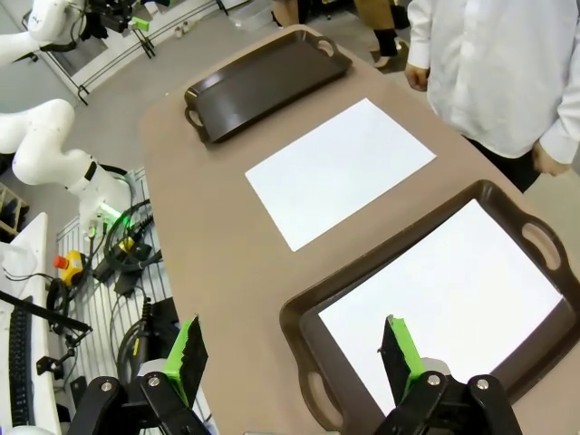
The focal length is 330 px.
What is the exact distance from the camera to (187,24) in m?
3.463

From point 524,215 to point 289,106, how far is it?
0.526 m

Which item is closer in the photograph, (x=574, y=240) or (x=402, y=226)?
(x=402, y=226)

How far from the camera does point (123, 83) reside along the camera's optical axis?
334.3cm

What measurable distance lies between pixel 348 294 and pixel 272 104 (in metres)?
0.478

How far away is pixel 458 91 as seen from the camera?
0.586 metres

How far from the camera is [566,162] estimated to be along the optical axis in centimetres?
48.3

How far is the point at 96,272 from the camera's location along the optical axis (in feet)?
2.606

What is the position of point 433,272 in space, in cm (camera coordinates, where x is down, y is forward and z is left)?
(6.3, 42.8, -19.8)

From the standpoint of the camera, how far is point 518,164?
637mm

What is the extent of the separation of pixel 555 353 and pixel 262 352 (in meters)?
0.419

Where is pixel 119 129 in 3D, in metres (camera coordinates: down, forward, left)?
(-0.948, 2.763, 1.672)

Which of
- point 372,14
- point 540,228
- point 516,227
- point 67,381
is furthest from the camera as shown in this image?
point 372,14

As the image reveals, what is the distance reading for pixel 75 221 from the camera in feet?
3.218

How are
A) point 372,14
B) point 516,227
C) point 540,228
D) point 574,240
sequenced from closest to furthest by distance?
point 540,228, point 516,227, point 574,240, point 372,14

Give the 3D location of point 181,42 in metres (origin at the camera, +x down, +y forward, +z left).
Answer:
(-2.252, 3.386, 1.346)

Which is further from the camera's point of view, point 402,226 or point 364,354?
point 402,226

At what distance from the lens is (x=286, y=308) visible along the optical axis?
448 mm

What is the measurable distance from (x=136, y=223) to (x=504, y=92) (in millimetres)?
954

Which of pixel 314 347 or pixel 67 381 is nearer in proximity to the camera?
pixel 314 347

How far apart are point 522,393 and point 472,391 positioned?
0.350 meters

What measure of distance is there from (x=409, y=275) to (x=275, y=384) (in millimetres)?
243

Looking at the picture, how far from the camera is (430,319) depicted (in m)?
0.399
